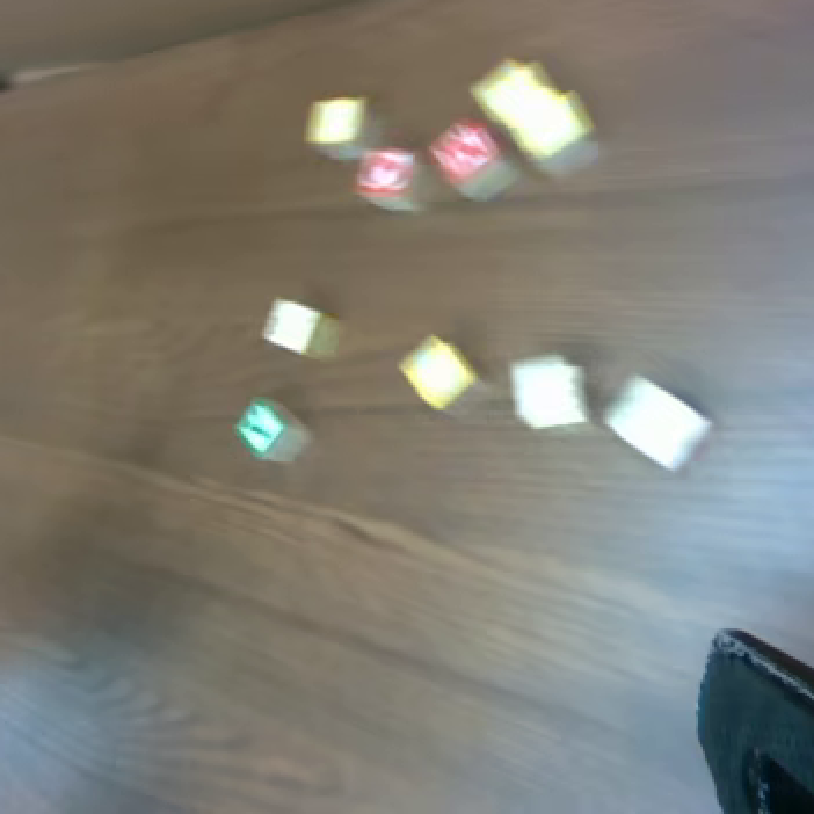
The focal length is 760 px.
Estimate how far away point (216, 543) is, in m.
0.549
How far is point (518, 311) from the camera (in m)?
0.446
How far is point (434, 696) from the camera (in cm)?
43.6
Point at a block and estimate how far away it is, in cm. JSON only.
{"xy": [659, 427], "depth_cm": 36.2}
